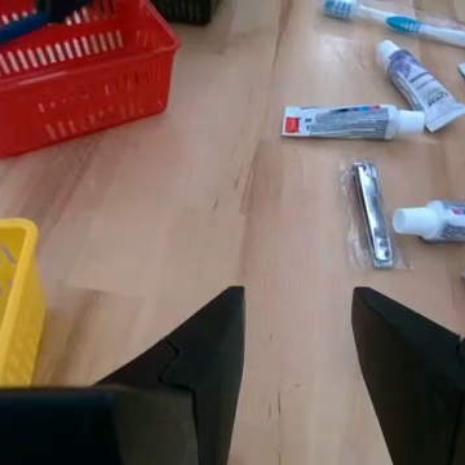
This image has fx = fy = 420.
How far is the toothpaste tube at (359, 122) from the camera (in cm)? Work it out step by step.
Real span ≈ 10.6 cm
Endpoints: (283, 122), (424, 122)
Apparent span = 424 − 283 = 141 px
Distance = focal length × real span / apparent span = 420 × 10.6 / 141 = 31.6 cm
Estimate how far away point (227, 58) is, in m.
0.368
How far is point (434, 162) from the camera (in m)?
0.305
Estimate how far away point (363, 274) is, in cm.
24.5
